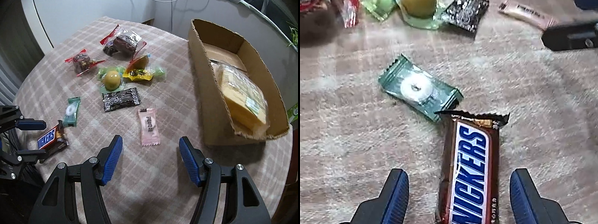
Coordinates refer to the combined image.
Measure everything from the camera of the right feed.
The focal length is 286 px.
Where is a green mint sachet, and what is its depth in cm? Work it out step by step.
Location: (419, 89)
Edge pixels: (408, 106), (430, 73)
Size in the image = sqrt((430 - 408)^2 + (106 - 73)^2) = 40 px
Real size ≈ 2.3 cm
Depth = focal length * real size / size in the image = 286 * 2.3 / 40 = 16.4 cm
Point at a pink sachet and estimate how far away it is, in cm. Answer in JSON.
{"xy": [525, 13], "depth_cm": 21.4}
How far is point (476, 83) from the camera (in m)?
0.17
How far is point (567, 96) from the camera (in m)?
0.18
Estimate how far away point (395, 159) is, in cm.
13.8
